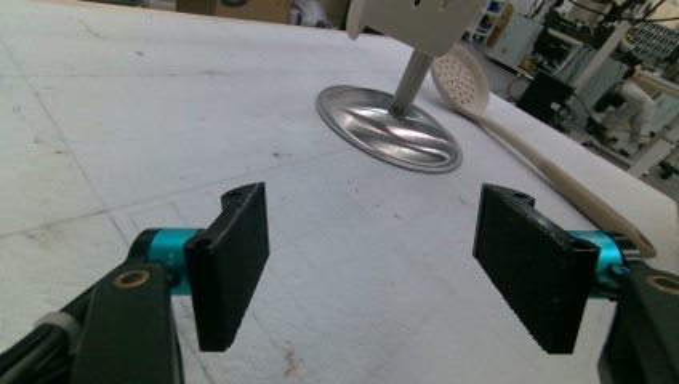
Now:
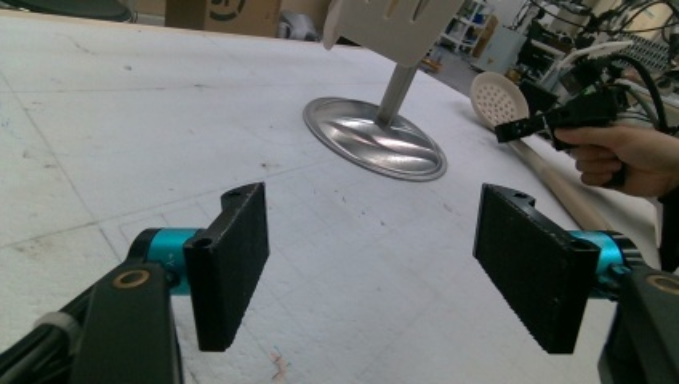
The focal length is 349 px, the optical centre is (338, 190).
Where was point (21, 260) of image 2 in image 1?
[32, 247]
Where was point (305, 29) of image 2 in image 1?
[316, 16]
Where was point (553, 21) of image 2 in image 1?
[571, 9]
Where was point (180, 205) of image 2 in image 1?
[191, 194]
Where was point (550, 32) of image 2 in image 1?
[567, 21]
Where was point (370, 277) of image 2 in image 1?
[384, 271]
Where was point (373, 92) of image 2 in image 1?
[387, 80]
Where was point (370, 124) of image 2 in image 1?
[384, 113]
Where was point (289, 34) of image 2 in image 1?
[300, 21]
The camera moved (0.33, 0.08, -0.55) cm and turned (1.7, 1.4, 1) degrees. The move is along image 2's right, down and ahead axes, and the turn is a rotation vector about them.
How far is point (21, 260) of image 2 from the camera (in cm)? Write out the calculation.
Match in image 1: (32, 247)
Lens distortion: small
With the camera's turn undone = (32, 247) rotated by (-1.7, -1.4, -1) degrees = (16, 265)
Shift in x = 16 - 21 = -5 px, too small to triangulate
Depth ≈ 13.2 cm
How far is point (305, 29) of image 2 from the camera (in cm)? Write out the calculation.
Match in image 1: (316, 16)
Lens distortion: small
With the camera's turn undone = (316, 16) rotated by (-1.7, -1.4, -1) degrees = (305, 29)
Shift in x = 305 - 305 = 0 px, too small to triangulate
Depth ≈ 227.5 cm
